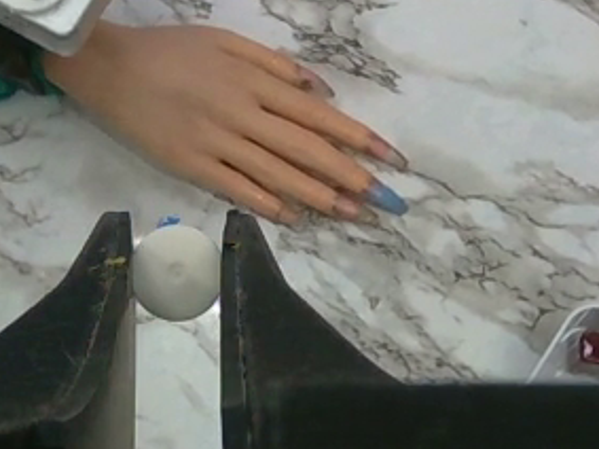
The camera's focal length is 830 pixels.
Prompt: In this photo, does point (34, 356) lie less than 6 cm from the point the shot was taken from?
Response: no

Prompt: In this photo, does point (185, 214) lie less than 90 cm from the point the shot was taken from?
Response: yes

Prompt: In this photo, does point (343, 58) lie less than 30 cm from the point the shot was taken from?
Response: no

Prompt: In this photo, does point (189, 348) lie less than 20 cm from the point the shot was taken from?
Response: no

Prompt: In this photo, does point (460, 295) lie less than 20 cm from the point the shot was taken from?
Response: no

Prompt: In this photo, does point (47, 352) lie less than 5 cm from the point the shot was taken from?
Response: no

